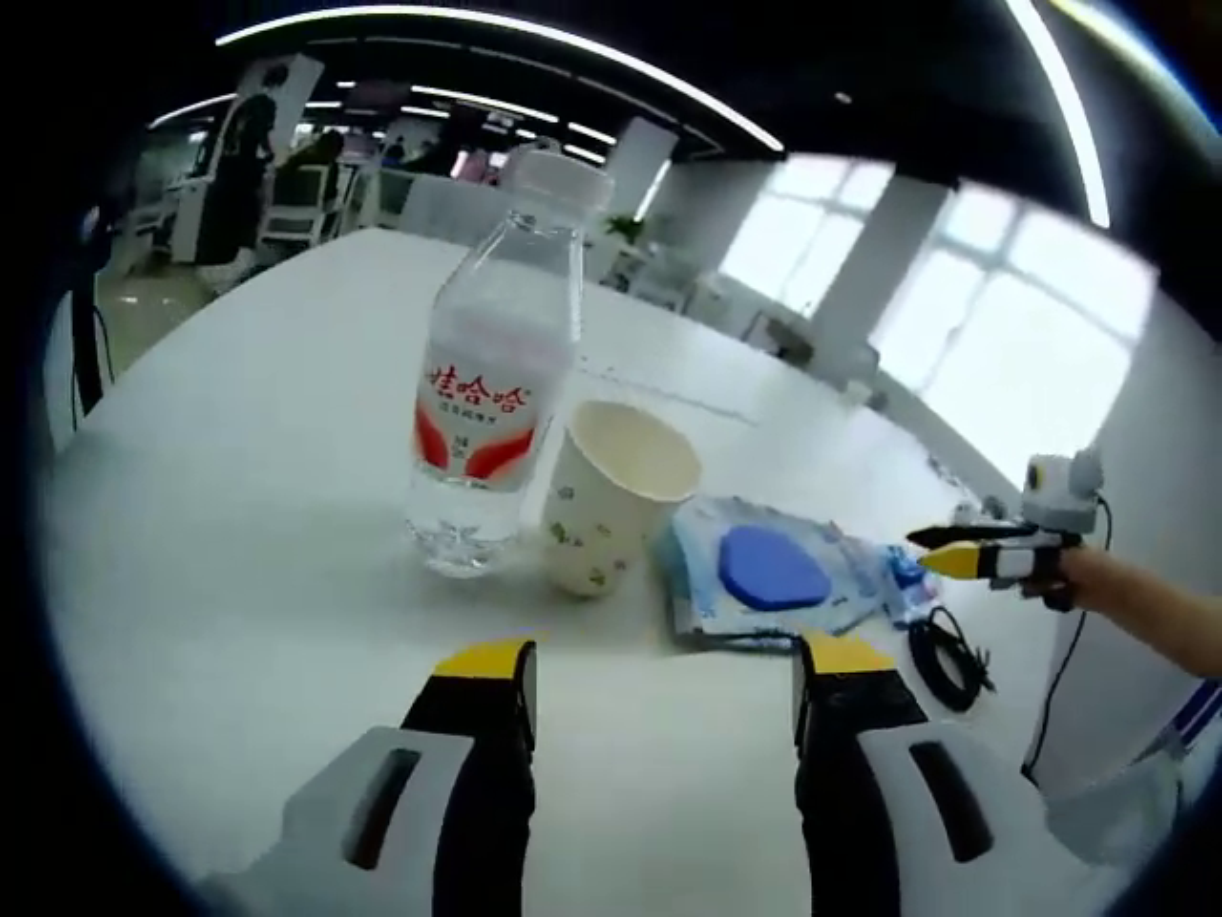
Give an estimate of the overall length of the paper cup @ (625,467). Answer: 3.9 inches
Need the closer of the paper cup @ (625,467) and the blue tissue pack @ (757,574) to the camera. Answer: the paper cup
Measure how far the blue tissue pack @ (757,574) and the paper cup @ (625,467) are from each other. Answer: 4.7 inches
